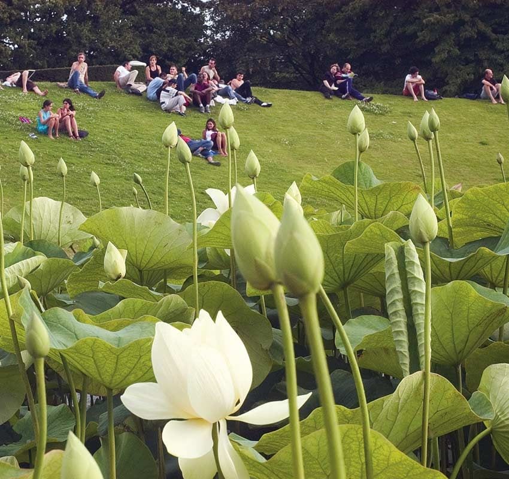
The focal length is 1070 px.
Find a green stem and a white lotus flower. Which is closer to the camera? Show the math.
Green stem: pixel (426, 356), depth: about 222.4 cm
White lotus flower: pixel (220, 205), depth: about 339.5 cm
Comparison: 222.4 < 339.5
Closer: green stem
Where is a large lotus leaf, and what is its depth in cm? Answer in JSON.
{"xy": [366, 197], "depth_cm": 358.5}
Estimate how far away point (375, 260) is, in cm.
292.7
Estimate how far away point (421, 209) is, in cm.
236.3
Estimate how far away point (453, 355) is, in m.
2.598
